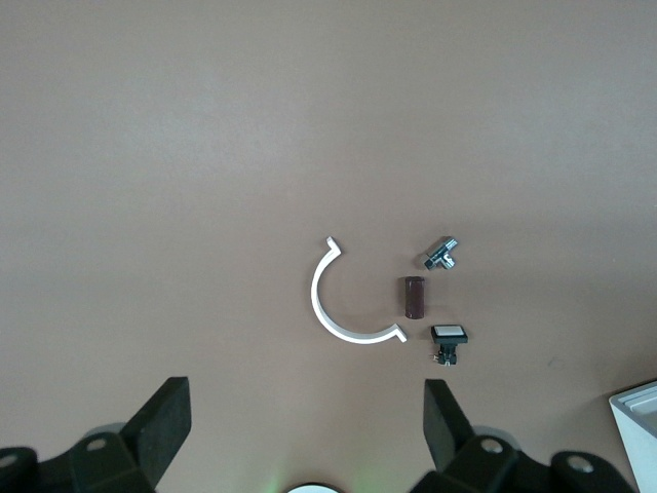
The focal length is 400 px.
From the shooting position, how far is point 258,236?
62.0 cm

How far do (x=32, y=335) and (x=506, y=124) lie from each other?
0.833 m

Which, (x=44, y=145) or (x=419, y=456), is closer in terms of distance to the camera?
(x=44, y=145)

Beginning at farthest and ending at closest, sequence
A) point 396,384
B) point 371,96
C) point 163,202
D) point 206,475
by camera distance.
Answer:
point 206,475, point 396,384, point 163,202, point 371,96

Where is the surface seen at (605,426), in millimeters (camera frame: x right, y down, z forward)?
(457, 294, 660)

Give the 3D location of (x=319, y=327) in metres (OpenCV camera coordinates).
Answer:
(-0.019, 0.123, 0.644)

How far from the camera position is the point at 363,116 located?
57.9cm

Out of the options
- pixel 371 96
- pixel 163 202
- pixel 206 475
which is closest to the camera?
pixel 371 96

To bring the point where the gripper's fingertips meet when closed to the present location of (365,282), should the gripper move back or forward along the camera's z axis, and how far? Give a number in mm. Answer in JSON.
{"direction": "forward", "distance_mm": 463}

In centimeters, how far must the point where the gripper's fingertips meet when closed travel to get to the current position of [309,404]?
54.5

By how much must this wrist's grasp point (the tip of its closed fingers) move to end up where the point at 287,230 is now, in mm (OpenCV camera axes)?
(-57, -94, 452)

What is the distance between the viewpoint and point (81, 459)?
0.104m

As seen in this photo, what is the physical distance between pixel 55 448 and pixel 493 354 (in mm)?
782

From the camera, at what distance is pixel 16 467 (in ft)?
0.322

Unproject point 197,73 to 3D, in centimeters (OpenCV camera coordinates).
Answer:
(-19.6, -25.9, 57.7)

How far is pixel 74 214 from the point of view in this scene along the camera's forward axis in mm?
624

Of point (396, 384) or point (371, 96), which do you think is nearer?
point (371, 96)

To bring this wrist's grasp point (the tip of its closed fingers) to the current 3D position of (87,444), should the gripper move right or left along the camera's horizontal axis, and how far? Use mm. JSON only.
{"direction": "left", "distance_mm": 58}

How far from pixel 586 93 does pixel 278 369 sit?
0.625m

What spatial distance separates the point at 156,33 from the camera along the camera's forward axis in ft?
1.865

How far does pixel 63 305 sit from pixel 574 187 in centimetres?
83.1

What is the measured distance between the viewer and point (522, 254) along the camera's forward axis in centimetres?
60.9

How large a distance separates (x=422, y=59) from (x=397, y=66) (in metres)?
0.036

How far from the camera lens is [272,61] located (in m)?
0.569

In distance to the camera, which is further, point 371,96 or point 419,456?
point 419,456

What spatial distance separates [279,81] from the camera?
1.884 ft

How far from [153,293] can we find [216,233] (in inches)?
5.80
